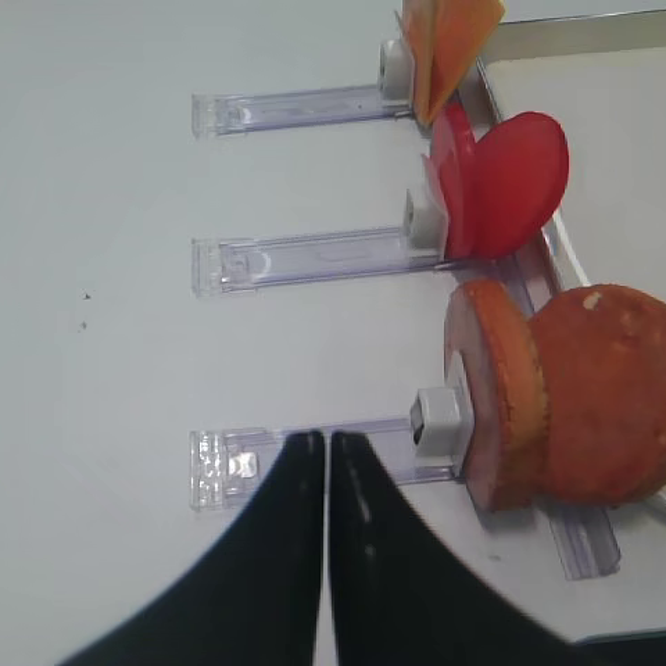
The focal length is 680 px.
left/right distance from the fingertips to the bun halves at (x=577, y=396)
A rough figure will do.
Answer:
Taken left-right from the claw, the bun halves at (x=577, y=396) is located 11cm to the right.
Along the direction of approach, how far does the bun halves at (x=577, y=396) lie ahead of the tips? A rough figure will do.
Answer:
Looking down the gripper's axis, the fingertips are behind the bun halves at (x=577, y=396) by 15cm.
